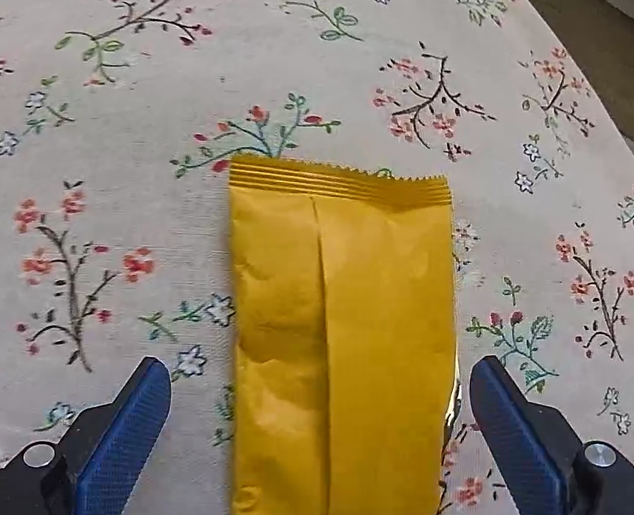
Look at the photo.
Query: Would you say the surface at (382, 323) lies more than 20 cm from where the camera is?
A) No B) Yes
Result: A) No
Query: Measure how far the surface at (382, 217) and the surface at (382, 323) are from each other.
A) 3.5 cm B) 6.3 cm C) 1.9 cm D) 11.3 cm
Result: A) 3.5 cm
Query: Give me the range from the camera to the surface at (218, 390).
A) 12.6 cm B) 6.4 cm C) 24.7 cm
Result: A) 12.6 cm
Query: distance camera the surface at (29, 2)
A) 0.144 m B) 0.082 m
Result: A) 0.144 m
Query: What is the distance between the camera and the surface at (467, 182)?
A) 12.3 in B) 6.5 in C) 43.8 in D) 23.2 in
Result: B) 6.5 in
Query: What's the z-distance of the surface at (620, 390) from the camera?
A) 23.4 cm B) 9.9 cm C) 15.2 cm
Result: C) 15.2 cm
